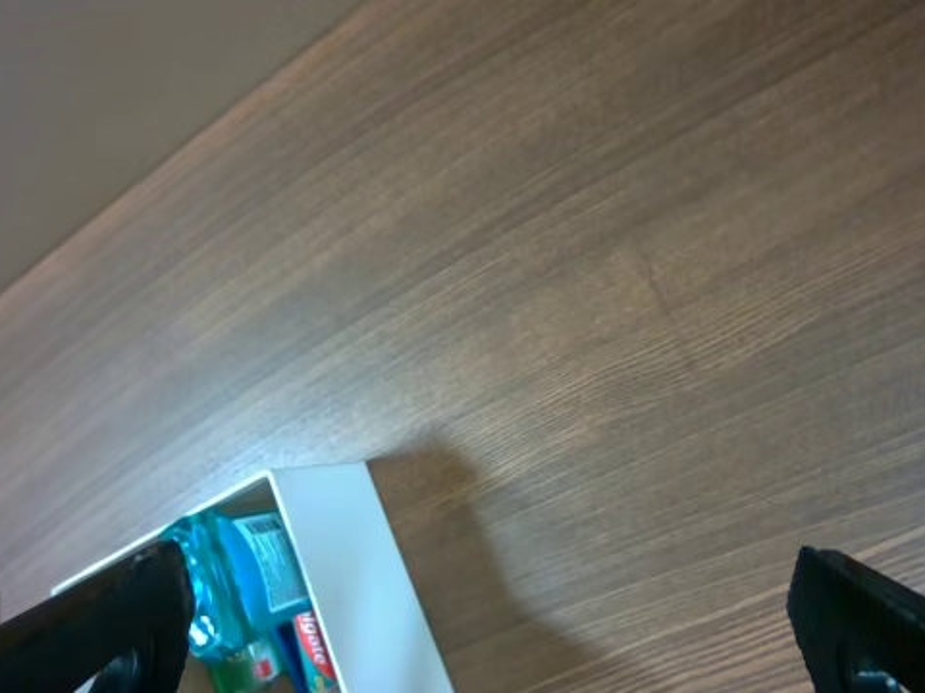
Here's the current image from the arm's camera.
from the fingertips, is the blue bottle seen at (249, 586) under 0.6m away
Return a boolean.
True

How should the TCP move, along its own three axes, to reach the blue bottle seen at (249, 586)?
Left 0.142m, down 0.191m and forward 0.182m

